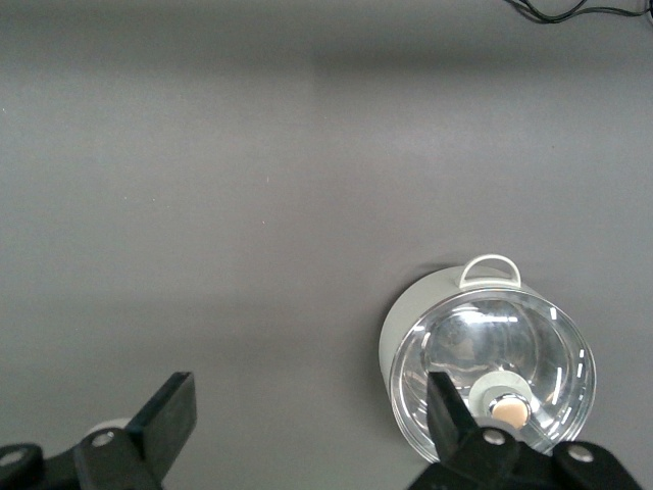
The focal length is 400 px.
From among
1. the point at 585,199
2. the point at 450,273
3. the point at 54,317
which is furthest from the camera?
the point at 54,317

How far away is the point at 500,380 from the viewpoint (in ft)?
1.42

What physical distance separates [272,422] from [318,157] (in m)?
0.42

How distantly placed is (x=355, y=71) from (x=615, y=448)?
0.70 m

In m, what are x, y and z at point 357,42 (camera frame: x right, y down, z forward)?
(0.039, -0.280, 0.538)

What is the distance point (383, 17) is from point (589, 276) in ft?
1.55

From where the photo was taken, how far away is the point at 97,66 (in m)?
0.55

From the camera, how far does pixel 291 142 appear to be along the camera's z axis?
1.837 feet

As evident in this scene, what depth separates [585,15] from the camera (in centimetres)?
52.7

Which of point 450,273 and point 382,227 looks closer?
point 450,273

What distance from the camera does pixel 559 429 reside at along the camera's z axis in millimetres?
481

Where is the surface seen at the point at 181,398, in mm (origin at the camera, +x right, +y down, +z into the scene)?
(-52, 53, 138)

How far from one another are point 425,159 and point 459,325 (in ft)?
0.80

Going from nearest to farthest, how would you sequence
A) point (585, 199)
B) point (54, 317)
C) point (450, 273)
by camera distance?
point (450, 273) < point (585, 199) < point (54, 317)

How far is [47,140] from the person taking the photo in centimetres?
56.9

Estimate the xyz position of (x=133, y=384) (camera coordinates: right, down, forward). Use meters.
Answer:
(-0.310, 0.218, 0.620)

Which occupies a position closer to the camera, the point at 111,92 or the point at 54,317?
the point at 111,92

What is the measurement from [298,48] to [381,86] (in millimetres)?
125

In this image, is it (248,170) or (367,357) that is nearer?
(248,170)

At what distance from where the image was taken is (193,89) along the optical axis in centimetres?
55.3

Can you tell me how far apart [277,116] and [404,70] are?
188 millimetres

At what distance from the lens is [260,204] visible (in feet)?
1.88

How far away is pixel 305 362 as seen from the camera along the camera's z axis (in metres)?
0.61
